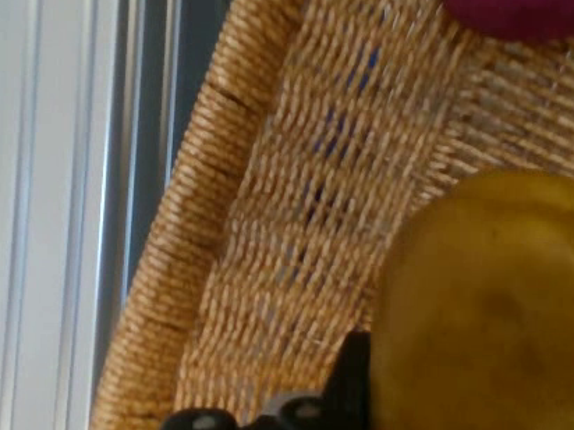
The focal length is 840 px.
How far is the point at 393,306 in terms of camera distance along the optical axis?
15.6 cm

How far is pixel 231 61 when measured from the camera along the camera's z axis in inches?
8.91

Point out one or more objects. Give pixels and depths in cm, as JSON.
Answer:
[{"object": "yellow-brown potato", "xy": [507, 320], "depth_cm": 14.5}]

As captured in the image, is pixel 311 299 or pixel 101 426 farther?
pixel 311 299

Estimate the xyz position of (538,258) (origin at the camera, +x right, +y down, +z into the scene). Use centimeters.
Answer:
(4.3, 0.7, 14.3)

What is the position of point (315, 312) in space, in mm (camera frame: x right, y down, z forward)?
(9, 31, 269)

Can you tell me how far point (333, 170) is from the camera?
0.259 m

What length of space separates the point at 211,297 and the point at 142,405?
1.42 inches

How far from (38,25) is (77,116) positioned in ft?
0.156

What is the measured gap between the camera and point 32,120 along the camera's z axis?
1.247ft

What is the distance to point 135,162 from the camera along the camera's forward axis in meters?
0.368

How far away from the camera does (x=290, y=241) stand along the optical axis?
261 millimetres

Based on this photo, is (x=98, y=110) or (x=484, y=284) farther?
(x=98, y=110)

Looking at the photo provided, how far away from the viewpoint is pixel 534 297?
14.3 centimetres

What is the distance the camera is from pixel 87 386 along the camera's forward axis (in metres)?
0.357

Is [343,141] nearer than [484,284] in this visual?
No

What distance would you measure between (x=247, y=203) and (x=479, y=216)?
10.9 centimetres

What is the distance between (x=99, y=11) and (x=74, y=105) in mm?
41
